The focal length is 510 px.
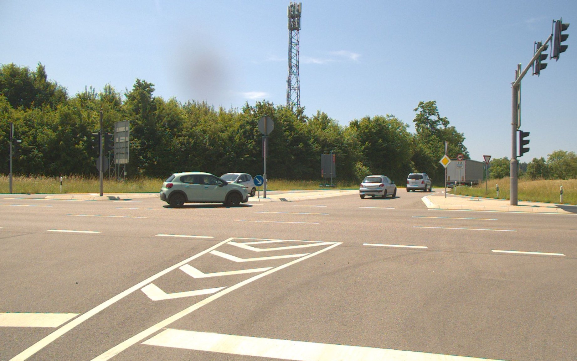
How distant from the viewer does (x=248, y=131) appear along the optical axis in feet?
203

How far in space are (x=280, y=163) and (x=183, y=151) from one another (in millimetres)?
13132

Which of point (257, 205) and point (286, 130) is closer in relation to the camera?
point (257, 205)

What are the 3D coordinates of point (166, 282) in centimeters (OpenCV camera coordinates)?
(-177, 141, 737)

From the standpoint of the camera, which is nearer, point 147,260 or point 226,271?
point 226,271

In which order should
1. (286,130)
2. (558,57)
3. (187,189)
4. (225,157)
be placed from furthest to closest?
(286,130) → (225,157) → (187,189) → (558,57)

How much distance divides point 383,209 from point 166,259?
14.0 meters

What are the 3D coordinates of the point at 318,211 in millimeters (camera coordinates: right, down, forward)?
(1244, 1210, 21043)

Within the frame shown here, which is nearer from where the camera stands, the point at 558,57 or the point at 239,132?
the point at 558,57

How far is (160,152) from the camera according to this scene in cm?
5518

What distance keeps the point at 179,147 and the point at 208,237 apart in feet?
148

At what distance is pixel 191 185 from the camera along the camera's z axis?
22426mm

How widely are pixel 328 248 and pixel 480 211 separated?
12.6 meters

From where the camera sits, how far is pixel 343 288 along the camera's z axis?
7.22 metres

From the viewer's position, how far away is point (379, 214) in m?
19.7

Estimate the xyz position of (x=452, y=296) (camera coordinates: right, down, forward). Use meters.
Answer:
(2.18, 1.47, 6.67)

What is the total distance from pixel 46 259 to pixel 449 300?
700cm

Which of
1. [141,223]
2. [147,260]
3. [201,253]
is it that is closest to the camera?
[147,260]

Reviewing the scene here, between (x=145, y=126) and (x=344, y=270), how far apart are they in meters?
51.5

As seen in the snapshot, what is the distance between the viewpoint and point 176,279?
24.8 feet

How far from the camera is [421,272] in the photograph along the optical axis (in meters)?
8.65

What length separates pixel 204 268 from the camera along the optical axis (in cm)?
850

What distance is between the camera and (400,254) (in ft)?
34.3
